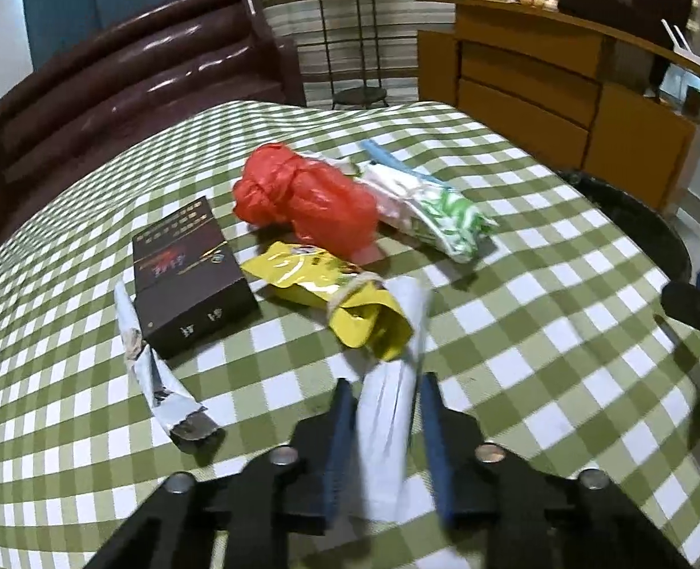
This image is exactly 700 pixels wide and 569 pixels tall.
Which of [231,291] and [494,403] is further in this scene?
[231,291]

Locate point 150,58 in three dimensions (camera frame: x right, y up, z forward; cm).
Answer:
(-112.4, 123.5, 138.5)

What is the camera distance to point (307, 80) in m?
1.815

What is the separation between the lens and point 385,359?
12.1 cm

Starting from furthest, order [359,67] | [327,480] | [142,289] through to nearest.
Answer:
[359,67], [142,289], [327,480]

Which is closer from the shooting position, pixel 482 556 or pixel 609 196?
pixel 482 556

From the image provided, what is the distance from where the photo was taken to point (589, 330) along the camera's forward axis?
0.385ft

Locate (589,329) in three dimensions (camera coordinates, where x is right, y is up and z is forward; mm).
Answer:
(97, -18, 118)

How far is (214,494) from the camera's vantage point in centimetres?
7.0

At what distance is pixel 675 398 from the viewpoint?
3.46 inches

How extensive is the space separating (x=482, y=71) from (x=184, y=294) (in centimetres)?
147.6

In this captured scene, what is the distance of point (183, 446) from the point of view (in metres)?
0.114

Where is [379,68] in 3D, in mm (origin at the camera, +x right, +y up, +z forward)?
(130, 1188, 1654)

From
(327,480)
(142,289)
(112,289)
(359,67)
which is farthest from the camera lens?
(359,67)

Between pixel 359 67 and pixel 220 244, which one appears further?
pixel 359 67

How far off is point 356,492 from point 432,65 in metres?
1.747

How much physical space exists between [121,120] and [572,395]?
2041 millimetres

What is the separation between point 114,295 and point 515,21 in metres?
1.345

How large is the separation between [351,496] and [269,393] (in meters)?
0.055

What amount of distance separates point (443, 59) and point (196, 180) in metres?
1.512

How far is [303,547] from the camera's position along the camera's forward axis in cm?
8.7

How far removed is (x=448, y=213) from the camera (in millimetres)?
147

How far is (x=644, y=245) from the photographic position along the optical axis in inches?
11.52
